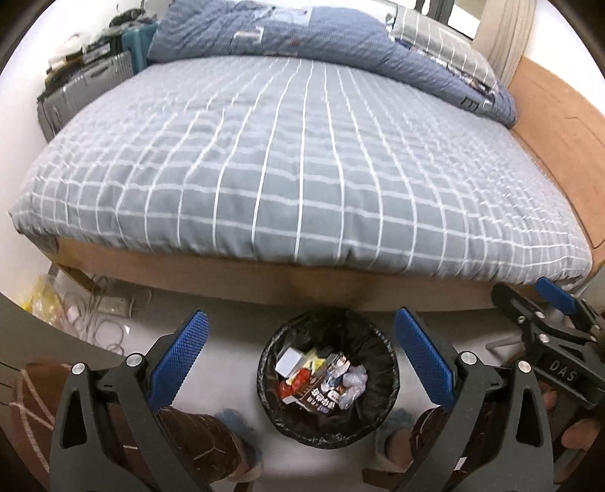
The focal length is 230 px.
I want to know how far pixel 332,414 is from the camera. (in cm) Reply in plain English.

Roughly 42.9 cm from the viewpoint.

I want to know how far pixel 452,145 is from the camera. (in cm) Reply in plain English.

Roughly 43.6 cm from the viewpoint.

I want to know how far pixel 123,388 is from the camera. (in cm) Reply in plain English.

Roughly 4.7 cm from the viewpoint.

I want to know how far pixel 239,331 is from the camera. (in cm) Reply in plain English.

Roughly 65.5 cm from the viewpoint.

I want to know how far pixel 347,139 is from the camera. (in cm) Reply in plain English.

Roughly 35.5 cm from the viewpoint.

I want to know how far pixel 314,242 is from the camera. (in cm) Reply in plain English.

Roughly 25.6 cm from the viewpoint.

